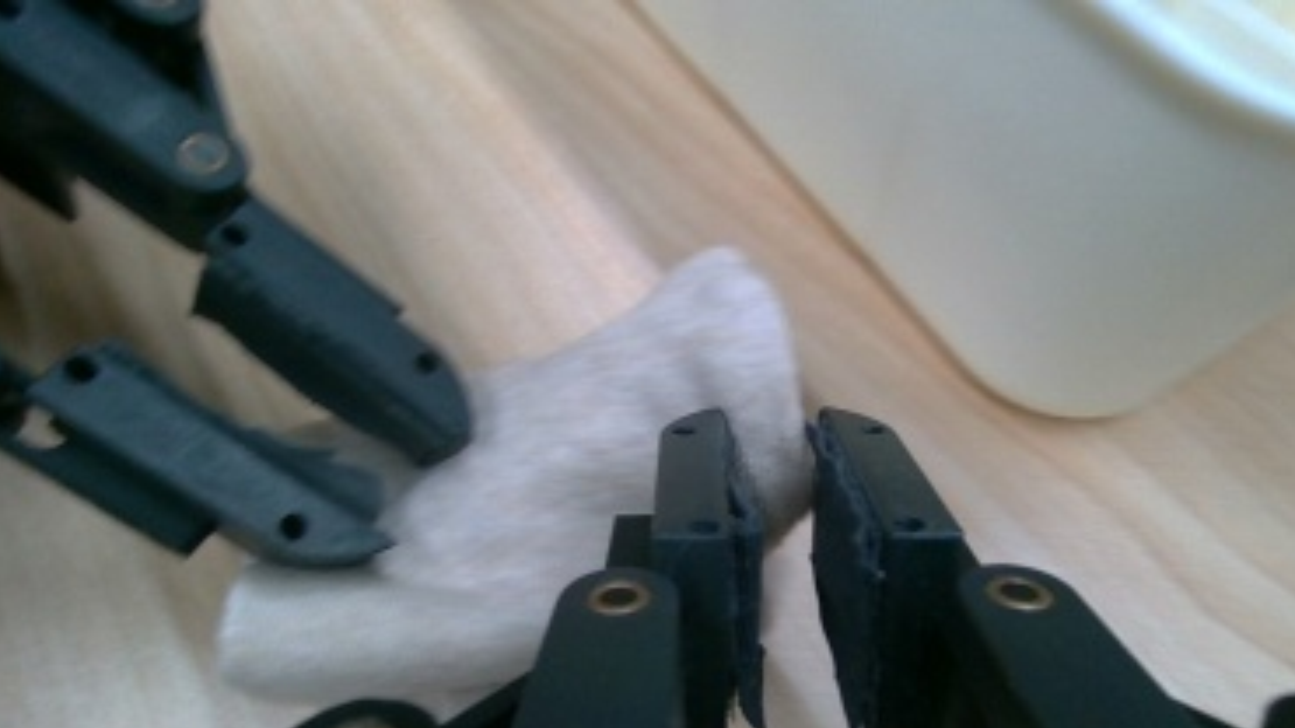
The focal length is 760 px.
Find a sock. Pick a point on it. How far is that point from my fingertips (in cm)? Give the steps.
Where the fingertips would meet: at (765, 464), depth ≈ 11.2 cm
Sock: at (544, 474), depth ≈ 9.4 cm
Ahead = object depth − fingertip depth = 9.4 − 11.2 = -1.8 cm
Right of the fingertips ≈ -2.9 cm
Down from the fingertips ≈ 0.0 cm
Straight-line distance = √(ahead² + right² + down²) = √((-1.8)² + (-2.9)² + 0.0²) = 3.4 cm
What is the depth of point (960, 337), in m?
0.148
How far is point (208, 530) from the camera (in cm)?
8.9
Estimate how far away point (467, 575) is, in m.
0.092
